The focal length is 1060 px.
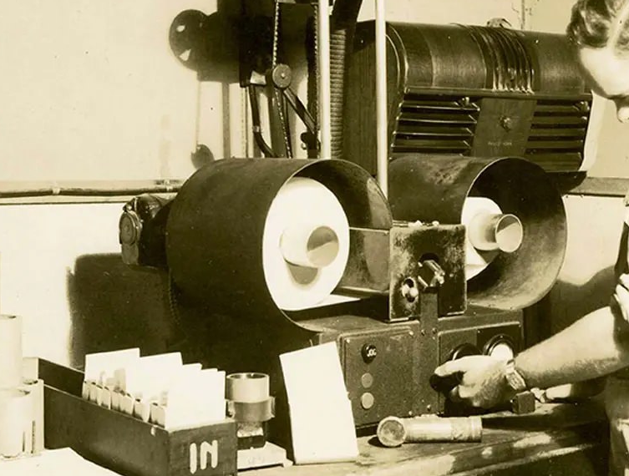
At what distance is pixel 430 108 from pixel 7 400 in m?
1.33

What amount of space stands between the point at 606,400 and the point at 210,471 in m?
0.90

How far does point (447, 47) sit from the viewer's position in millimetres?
2917

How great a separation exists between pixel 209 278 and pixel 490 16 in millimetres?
1774

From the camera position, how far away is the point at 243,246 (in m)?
2.17

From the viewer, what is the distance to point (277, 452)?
2176mm

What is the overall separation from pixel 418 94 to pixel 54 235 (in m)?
1.03

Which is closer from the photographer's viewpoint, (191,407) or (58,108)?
(191,407)

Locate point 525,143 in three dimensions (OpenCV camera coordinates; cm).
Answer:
(62, -28, 307)

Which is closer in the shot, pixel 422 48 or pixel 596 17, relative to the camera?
pixel 596 17

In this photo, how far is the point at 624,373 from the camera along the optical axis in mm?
2221

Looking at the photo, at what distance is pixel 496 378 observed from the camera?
2284mm

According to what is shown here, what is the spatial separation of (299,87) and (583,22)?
1.24 m

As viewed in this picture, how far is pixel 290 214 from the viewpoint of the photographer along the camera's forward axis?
2280mm

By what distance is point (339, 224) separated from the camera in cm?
233

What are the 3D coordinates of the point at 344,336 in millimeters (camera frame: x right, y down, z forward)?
(63, 206, 2216)

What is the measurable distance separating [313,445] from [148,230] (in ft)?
2.19

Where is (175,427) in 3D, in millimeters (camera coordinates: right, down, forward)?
(-252, 342, 1956)

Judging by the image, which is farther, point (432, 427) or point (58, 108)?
point (58, 108)

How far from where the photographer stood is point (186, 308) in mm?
2436

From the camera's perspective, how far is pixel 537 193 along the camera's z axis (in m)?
2.72
